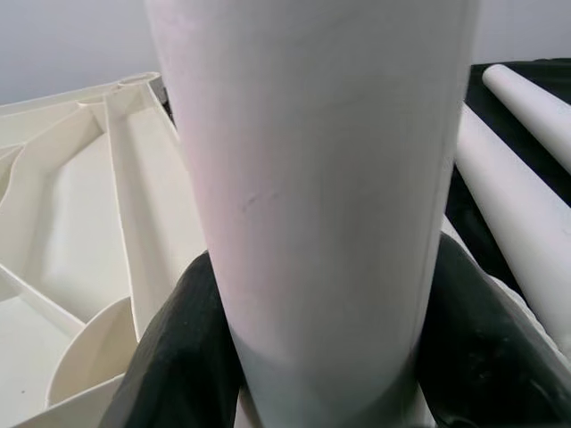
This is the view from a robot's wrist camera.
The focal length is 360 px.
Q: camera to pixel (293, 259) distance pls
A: Around 5.2 cm.
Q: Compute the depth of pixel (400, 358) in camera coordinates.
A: Around 6.1 cm.
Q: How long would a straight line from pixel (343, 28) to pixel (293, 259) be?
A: Close to 3.1 cm.
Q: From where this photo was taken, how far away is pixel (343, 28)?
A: About 4.5 cm.
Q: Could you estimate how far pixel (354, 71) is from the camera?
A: About 4.7 cm from the camera.
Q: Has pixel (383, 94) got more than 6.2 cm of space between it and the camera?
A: no
